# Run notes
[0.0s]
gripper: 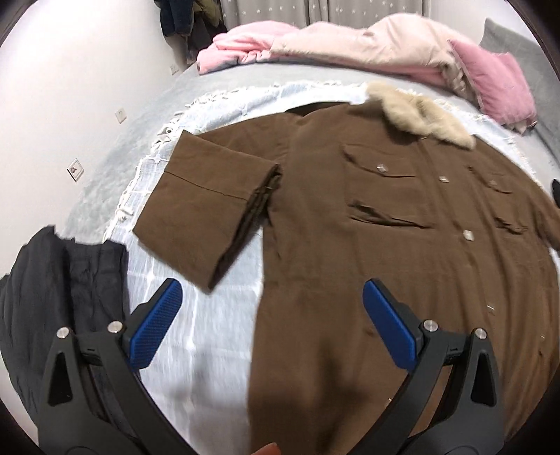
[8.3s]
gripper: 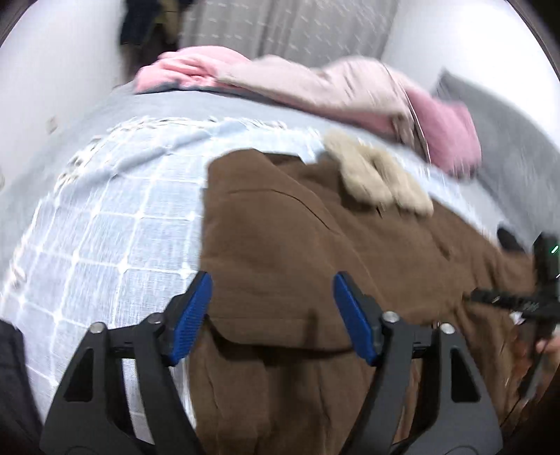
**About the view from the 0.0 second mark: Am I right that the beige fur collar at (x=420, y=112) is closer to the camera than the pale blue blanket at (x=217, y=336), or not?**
no

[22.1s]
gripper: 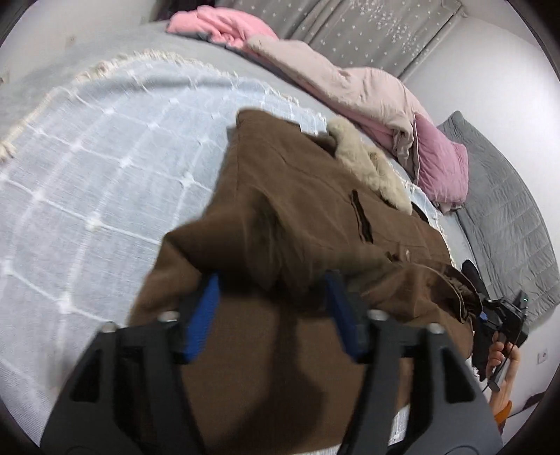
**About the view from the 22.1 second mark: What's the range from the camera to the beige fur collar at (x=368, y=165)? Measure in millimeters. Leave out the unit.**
341

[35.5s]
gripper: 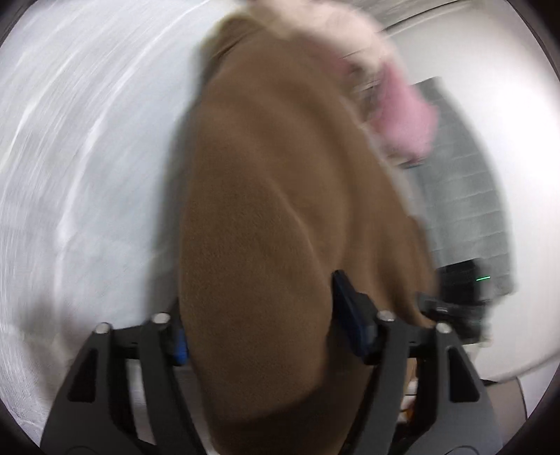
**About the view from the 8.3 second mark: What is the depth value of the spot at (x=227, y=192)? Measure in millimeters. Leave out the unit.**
184

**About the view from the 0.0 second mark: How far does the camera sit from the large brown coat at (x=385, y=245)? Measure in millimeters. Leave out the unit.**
204

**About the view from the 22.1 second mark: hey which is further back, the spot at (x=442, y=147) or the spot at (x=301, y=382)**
spot at (x=442, y=147)

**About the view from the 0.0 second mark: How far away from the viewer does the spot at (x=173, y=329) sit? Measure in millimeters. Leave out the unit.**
187

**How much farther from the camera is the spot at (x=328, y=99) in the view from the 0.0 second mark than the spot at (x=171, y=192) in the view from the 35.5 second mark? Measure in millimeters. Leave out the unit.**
295

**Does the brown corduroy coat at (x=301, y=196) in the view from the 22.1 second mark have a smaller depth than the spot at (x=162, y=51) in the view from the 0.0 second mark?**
yes

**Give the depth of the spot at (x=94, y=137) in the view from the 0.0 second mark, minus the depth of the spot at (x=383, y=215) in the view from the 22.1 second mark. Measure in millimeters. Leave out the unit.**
508

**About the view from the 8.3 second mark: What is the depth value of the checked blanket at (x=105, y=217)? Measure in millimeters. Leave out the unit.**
195

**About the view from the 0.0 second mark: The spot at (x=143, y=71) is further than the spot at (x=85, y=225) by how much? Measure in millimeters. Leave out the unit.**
774

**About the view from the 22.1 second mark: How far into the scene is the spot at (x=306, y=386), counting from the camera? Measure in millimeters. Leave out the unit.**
119

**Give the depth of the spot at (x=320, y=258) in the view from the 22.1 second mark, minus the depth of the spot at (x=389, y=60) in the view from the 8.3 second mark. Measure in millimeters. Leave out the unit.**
-1521

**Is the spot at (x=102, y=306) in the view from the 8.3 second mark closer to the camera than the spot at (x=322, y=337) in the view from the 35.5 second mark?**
no

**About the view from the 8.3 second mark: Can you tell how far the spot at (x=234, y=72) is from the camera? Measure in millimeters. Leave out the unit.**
594

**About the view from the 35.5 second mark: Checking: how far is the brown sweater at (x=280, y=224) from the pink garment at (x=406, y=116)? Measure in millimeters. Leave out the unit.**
969

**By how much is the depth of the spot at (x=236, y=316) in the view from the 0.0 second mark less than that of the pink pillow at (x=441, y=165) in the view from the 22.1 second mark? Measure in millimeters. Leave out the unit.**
519

